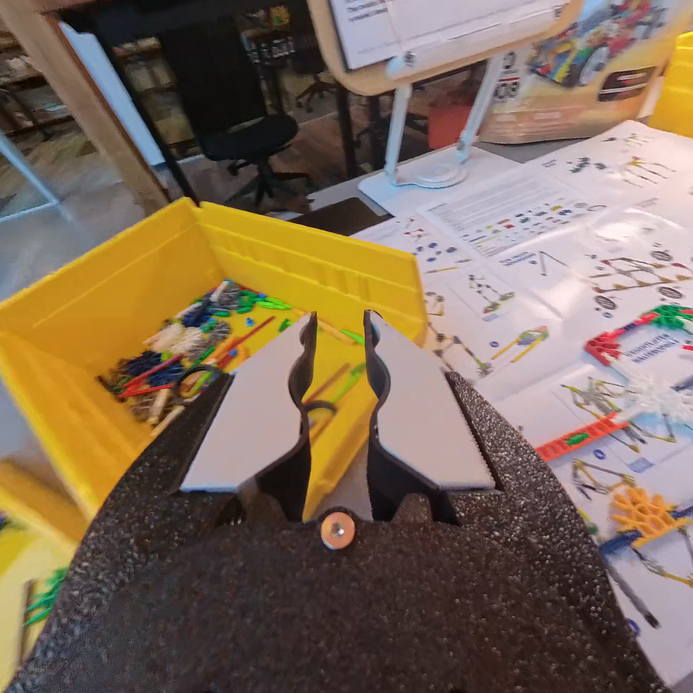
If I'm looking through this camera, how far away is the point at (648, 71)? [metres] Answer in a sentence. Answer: The depth is 0.411 m.
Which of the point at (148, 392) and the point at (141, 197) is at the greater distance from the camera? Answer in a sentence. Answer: The point at (141, 197) is the farther one.
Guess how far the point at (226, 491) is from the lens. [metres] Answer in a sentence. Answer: I'd say 0.062 m.
